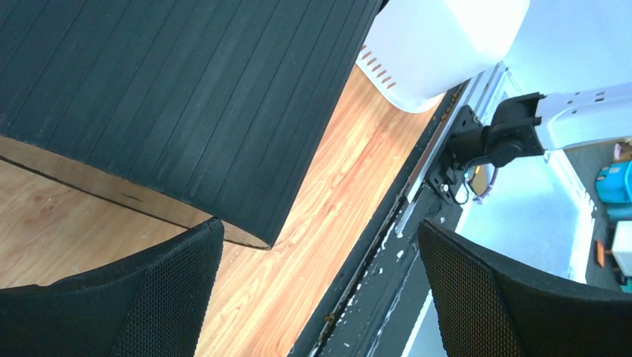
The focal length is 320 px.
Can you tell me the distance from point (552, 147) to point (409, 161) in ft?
0.626

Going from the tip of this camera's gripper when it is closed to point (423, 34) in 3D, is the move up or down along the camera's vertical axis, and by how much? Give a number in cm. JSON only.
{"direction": "up", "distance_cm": 20.8}

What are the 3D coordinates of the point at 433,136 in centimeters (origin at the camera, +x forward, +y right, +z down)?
(55.2, 19.2, -7.8)

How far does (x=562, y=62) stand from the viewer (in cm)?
66.2

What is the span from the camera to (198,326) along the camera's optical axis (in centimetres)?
12.1

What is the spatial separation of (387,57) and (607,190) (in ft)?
12.582

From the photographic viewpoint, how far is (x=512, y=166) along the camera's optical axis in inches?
26.59

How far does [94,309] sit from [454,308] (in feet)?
0.337

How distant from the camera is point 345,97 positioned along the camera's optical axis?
1.471 ft

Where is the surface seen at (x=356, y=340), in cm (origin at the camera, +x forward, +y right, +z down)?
(40.6, 4.4, 20.2)

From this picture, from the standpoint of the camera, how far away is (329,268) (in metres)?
0.399

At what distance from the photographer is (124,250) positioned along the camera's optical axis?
0.286 meters

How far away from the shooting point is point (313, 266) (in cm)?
38.7

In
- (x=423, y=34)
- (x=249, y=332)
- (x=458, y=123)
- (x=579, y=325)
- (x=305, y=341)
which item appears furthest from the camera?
(x=458, y=123)

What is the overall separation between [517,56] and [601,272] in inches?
120.58

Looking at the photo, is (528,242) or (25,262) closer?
(25,262)

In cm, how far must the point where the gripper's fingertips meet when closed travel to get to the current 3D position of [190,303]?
6.3

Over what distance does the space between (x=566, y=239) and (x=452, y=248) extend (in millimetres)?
869

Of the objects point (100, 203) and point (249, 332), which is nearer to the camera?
point (100, 203)

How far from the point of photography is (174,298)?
3.91 inches

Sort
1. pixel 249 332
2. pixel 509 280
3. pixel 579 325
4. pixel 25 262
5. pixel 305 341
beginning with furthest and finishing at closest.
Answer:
pixel 305 341, pixel 249 332, pixel 25 262, pixel 509 280, pixel 579 325

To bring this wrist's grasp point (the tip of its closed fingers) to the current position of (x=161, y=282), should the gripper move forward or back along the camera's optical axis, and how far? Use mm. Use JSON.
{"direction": "back", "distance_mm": 58}

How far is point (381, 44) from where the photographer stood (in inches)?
17.49

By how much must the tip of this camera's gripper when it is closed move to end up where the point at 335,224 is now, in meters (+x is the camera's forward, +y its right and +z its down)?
(0.263, 0.018, 0.036)

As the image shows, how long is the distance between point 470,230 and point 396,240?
0.180 m

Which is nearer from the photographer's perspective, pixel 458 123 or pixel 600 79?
pixel 458 123

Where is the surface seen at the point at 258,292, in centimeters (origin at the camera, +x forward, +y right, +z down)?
(34.7, -6.8, 12.0)
